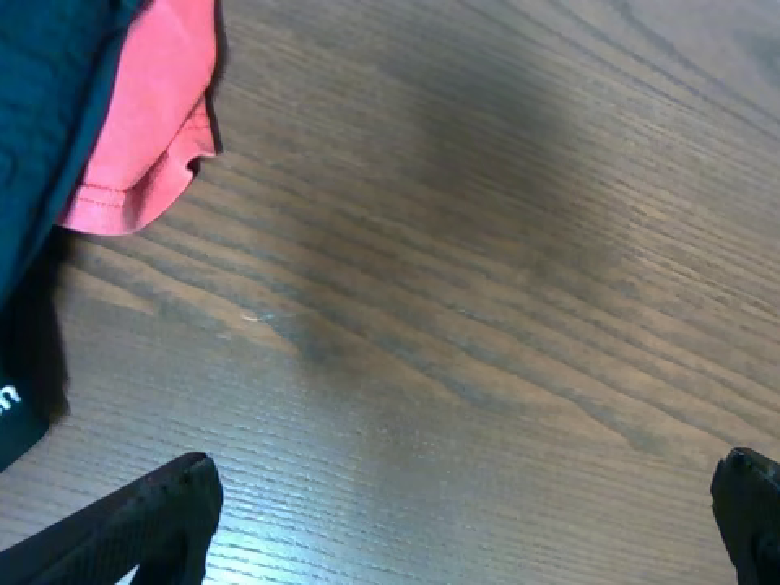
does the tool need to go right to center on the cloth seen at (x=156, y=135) No
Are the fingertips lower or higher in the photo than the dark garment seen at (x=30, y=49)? Lower
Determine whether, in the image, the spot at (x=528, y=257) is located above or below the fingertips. Above
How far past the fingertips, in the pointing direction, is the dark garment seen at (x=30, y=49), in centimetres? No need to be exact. 12 cm
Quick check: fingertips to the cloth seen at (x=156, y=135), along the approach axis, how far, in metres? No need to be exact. 0.14 m
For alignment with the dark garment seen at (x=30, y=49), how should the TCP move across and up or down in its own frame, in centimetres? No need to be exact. Left by 15 cm / up by 7 cm
